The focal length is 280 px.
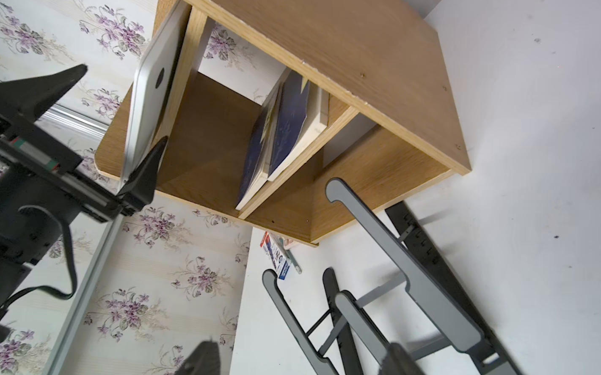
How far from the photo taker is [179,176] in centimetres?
46.5

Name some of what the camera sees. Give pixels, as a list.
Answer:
- navy books (285,127)

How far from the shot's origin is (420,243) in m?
0.348

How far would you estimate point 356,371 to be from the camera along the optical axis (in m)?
0.373

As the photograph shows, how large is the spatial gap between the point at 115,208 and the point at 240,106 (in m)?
0.394

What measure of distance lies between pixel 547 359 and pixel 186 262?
0.827 meters

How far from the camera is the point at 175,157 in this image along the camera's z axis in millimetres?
474

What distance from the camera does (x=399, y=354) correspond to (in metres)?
0.090

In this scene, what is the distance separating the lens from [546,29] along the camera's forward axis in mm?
316

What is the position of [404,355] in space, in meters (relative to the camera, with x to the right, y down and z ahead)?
(0.032, 0.048, 0.087)

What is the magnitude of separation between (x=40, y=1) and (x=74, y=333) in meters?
0.692

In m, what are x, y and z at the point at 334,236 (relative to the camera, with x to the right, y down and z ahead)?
(0.061, 0.084, 0.526)

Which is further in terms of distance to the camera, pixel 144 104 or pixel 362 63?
pixel 362 63

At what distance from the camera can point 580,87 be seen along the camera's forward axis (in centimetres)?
27.1

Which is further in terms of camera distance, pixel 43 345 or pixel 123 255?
pixel 123 255

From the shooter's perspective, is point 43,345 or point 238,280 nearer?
point 43,345

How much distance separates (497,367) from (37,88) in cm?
44.0

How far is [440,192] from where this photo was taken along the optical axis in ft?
1.179
